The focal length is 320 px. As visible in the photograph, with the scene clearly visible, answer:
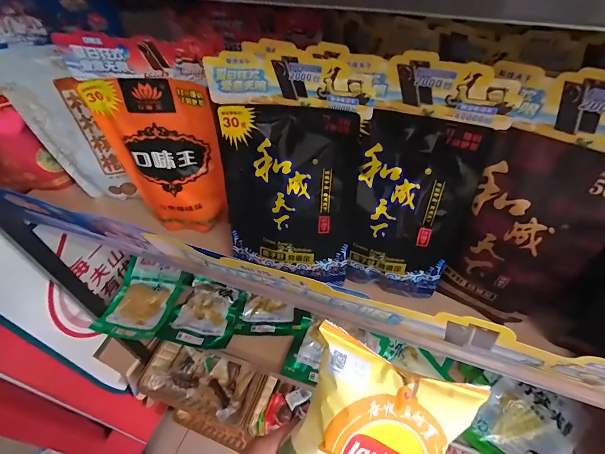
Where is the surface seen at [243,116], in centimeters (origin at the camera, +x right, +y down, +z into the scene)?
(-6.0, -11.1, 32.8)

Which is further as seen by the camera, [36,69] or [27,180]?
[27,180]

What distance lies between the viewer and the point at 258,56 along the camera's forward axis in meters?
0.28

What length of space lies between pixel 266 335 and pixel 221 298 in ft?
0.45

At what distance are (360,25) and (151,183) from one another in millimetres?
302

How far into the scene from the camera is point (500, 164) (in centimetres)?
27.9

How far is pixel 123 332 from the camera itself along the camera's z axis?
28.30 inches

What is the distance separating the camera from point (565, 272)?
11.83 inches

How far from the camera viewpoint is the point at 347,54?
263 millimetres

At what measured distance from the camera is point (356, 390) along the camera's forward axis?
0.28 meters

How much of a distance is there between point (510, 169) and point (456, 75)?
0.09m

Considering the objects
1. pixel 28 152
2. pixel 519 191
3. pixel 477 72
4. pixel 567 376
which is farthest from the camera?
pixel 28 152

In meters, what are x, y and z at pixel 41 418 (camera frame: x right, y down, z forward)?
(-0.716, 0.525, 0.890)

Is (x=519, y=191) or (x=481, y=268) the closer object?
(x=519, y=191)

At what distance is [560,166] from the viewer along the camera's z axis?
0.26m

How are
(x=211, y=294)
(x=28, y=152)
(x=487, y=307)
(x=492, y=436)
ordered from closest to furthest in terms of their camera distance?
1. (x=487, y=307)
2. (x=28, y=152)
3. (x=492, y=436)
4. (x=211, y=294)

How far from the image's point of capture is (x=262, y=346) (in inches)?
27.73

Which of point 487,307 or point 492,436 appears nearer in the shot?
point 487,307

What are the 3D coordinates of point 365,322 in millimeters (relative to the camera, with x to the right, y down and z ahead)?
(72, 109, 370)

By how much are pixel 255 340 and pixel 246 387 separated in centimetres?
32.9

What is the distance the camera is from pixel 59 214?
1.457 feet

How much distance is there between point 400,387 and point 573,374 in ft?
0.54

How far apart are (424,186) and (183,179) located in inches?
11.28
